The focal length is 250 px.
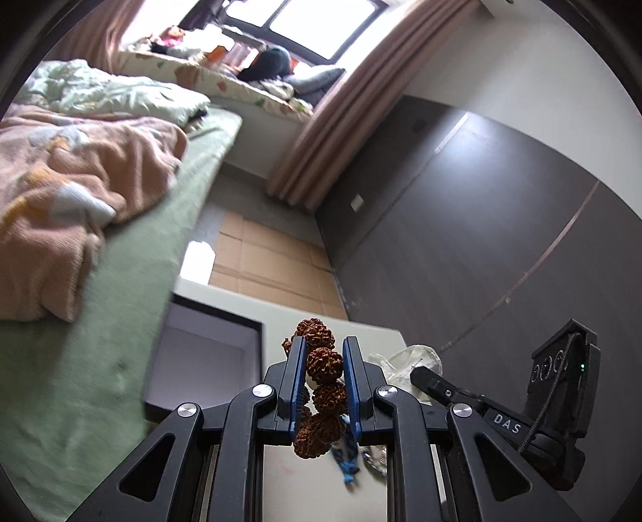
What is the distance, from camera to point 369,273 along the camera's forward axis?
47.14 inches

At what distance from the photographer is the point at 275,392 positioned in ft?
0.248

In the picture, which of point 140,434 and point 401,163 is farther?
point 401,163

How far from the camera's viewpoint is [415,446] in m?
0.049

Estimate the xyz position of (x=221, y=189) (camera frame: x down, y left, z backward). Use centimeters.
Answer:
(-46.7, 63.7, -145.4)

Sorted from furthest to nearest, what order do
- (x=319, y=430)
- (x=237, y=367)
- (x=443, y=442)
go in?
(x=237, y=367) → (x=319, y=430) → (x=443, y=442)

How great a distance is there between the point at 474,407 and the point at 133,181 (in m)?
0.504

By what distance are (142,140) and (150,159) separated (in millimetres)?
47

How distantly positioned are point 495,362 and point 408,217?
74.0 centimetres

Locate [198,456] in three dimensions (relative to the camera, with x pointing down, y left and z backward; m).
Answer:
(0.057, 0.037, -0.050)

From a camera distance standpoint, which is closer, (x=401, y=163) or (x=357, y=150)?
(x=401, y=163)

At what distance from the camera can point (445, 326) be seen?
0.760 m

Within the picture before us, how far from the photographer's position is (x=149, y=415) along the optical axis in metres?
0.139

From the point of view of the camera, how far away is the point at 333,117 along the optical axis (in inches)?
54.23

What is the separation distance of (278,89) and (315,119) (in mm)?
436

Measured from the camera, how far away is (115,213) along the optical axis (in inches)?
10.01

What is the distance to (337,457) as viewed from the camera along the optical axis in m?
0.227

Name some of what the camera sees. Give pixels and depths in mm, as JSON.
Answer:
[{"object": "open black box", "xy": [208, 354], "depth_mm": 242}]
